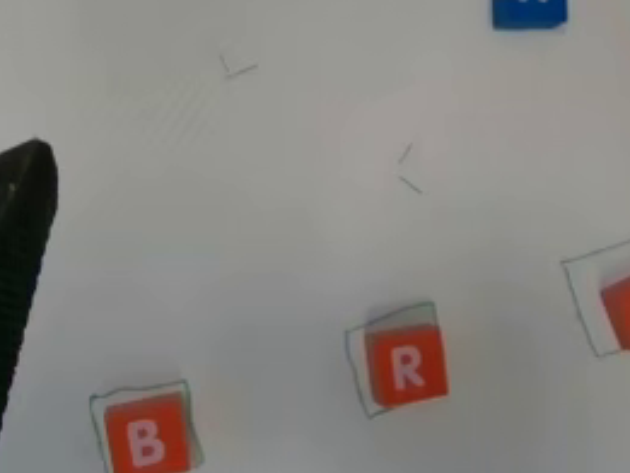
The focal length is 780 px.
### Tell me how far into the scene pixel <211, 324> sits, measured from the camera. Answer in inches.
12.7 in

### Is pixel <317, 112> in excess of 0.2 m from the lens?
yes

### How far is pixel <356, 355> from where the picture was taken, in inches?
13.3 in

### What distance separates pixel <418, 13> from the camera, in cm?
34.4 cm

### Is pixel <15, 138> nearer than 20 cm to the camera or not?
no

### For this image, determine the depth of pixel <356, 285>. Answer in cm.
33.8 cm

